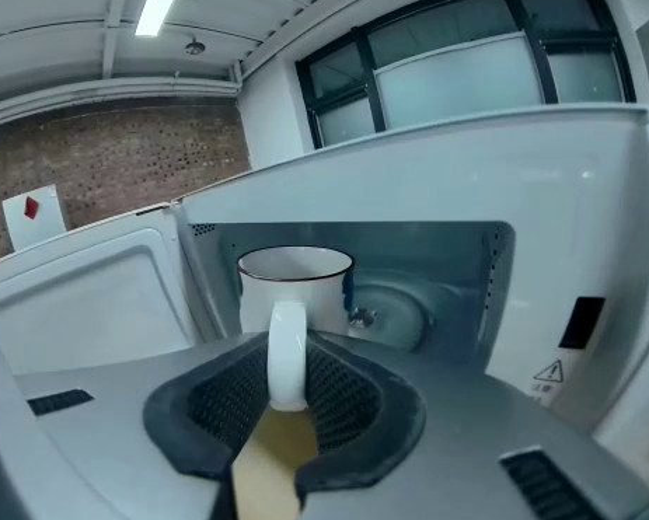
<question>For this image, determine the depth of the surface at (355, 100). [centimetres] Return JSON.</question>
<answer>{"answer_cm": 213.0}</answer>
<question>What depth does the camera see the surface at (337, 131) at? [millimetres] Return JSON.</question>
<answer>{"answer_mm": 2450}</answer>
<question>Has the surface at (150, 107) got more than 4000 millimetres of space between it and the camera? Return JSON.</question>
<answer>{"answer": false}</answer>
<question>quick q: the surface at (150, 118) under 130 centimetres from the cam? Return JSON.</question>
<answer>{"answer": false}</answer>
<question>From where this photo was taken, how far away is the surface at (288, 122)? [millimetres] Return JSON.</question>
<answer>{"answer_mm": 2399}</answer>
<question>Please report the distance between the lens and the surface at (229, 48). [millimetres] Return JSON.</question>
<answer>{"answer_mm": 1715}</answer>
